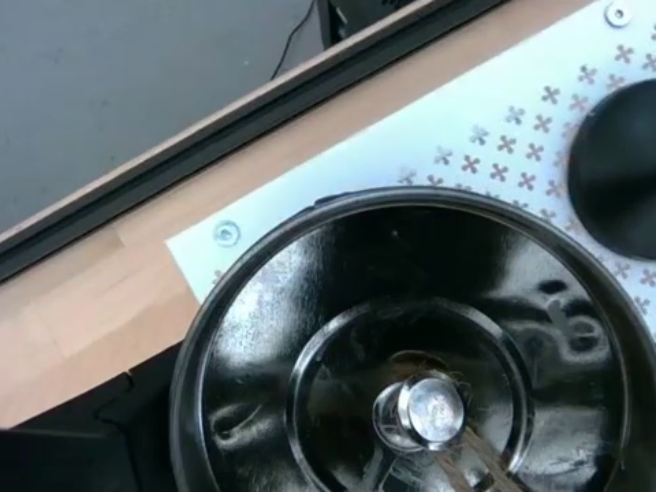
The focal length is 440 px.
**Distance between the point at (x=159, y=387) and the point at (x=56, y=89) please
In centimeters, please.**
Around 133.4 centimeters.

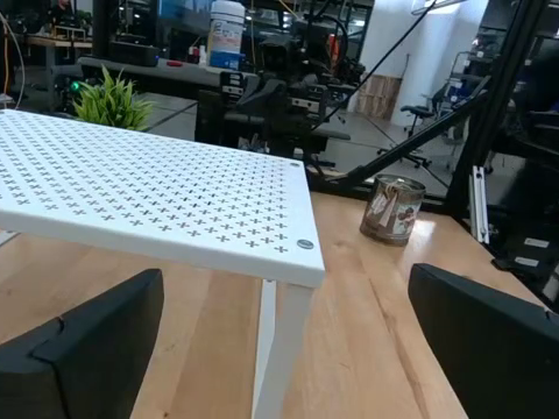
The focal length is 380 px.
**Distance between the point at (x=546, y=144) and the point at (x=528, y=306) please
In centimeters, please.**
Around 84.5 centimeters.

